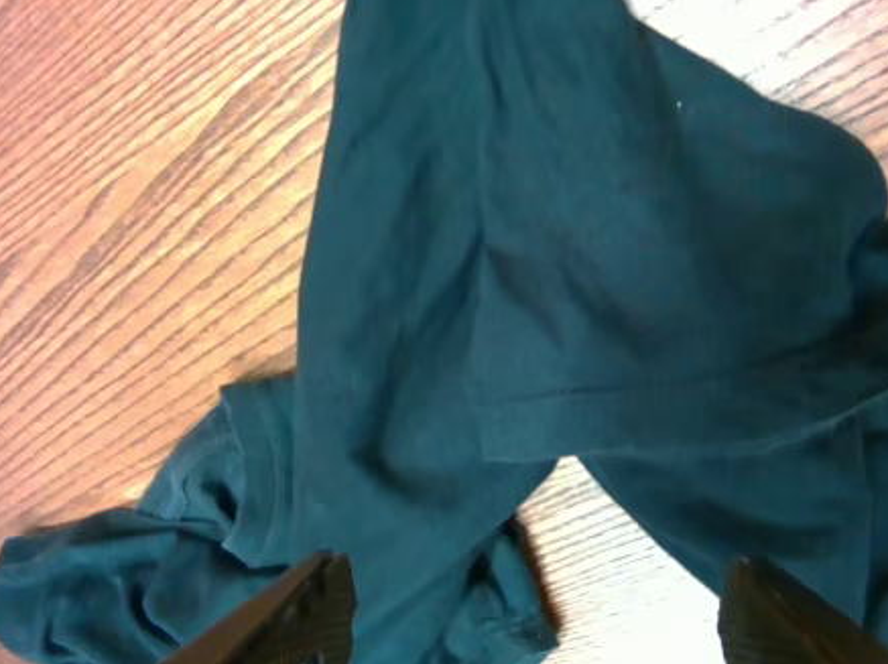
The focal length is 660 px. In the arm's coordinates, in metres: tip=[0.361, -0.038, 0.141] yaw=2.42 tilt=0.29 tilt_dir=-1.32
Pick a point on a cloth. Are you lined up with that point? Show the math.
Cloth: pixel (618, 285)
Going straight down, the gripper lands at: (633, 348)
Gap right in the image ≈ -0.006 m
Gap up in the image ≈ 0.020 m
Image right, in the arm's axes = (cos(yaw), sin(yaw)) = (cos(2.42), sin(2.42)) = (-0.751, 0.661)
Image up, in the arm's axes = (-sin(yaw), cos(yaw)) = (-0.661, -0.751)
Move = gap right × image right + gap up × image up = -0.006 × (-0.751, 0.661) + 0.020 × (-0.661, -0.751) = (-0.009, -0.019) m
Target = tip + move = (0.361, -0.038) + (-0.009, -0.019) = (0.352, -0.057) m
Distance to move = √((-0.009)² + (-0.019)²) = 0.021 m
Lined up (within 0.02 m)? 0.021 ≥ 0.02, so no
